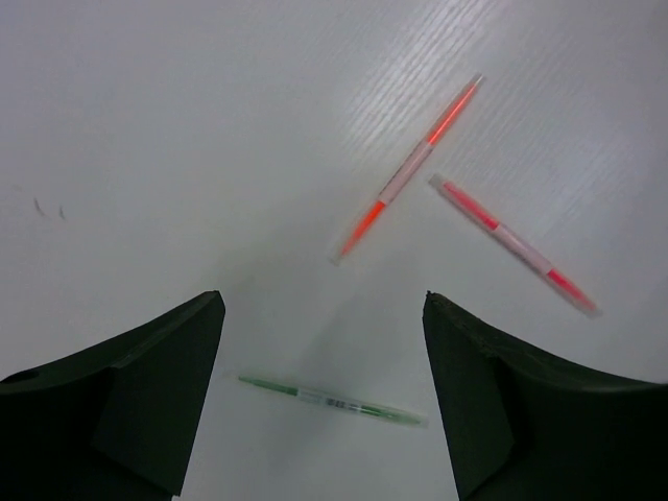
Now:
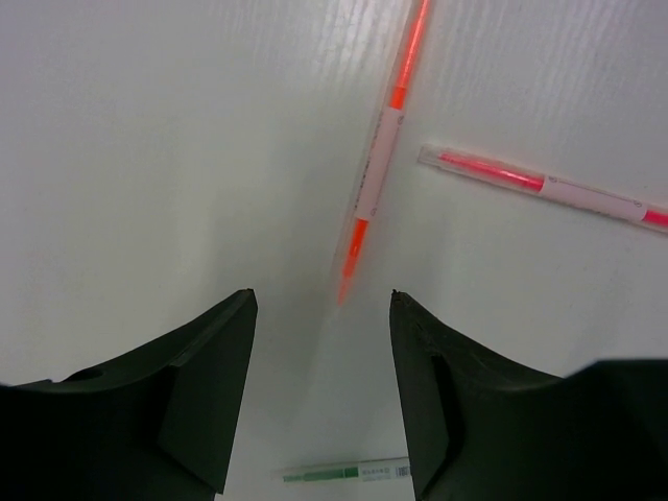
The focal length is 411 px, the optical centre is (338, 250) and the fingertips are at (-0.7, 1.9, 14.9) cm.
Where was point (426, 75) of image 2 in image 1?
[454, 132]
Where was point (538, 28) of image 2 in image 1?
[525, 135]
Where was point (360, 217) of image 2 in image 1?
[381, 200]
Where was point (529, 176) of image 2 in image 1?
[491, 218]
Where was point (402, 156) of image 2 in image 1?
[421, 174]
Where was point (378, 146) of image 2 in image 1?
[410, 161]
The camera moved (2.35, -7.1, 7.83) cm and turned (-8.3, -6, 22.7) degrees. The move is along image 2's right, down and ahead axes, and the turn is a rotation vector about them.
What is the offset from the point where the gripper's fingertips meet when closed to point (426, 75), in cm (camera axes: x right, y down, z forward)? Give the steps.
Same point in image 1: (454, 132)
Lens distortion: small
Corrected for the turn = (454, 132) rotated by (8.3, 6, -22.7) degrees = (437, 12)
Disparity in y = 12 - 75 = -63 px
Pixels from centre = 12 - 250 = -238 px
Depth = (focal length × move down - pixels from centre × move ahead) / disparity = (411 × (-7.1) - (-238) × 7.83) / (-63) = (-2918.1 - (-1863.54)) / (-63) = -1054.56 / (-63) = 16.7 cm
Right of the camera = (x - centre x) × depth / focal length = (426 - 338) × 16.7 / 411 = 3.6 cm
Down from the camera = (y - centre y) × depth / focal length = (75 - 250) × 16.7 / 411 = -7.1 cm
From the fingertips = (right, down, depth) - fingertips = (3.6, -7.1, 16.7) - (-0.7, 1.9, 14.9) = (4.3, -9.0, 1.8) cm
Between the fingers? no
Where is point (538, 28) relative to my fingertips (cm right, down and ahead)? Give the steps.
Same point in image 1: (525, 135)
Lens distortion: small
Corrected for the turn = (525, 135) rotated by (8.3, 6, -22.7) degrees = (514, -21)
Disparity in y = -21 - 28 = -49 px
Pixels from centre = -21 - 250 = -271 px
Depth = (focal length × move down - pixels from centre × move ahead) / disparity = (411 × (-7.1) - (-271) × 7.83) / (-49) = (-2918.1 - (-2121.93)) / (-49) = -796.17 / (-49) = 16.2 cm
Right of the camera ≈ 8.1 cm
Down from the camera ≈ -8.8 cm
From the fingertips = (right, down, depth) - fingertips = (8.1, -8.8, 16.2) - (-0.7, 1.9, 14.9) = (8.8, -10.7, 1.3) cm
Between the fingers? no
